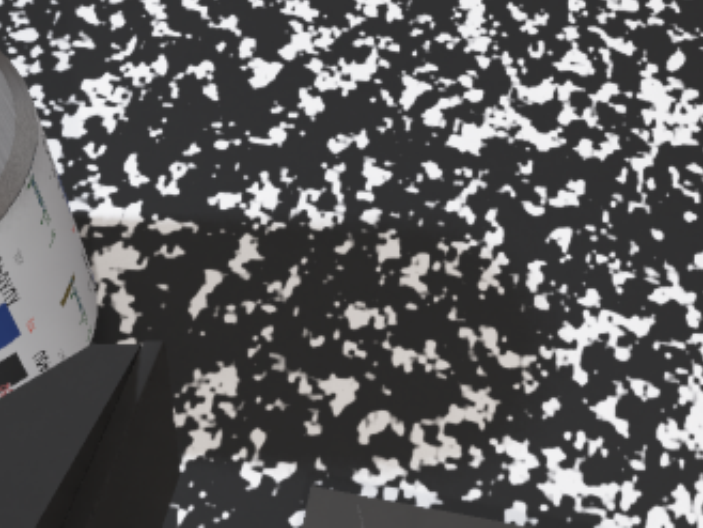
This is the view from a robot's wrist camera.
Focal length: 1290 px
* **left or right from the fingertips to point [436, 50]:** Left.
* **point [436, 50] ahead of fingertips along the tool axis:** 33cm.
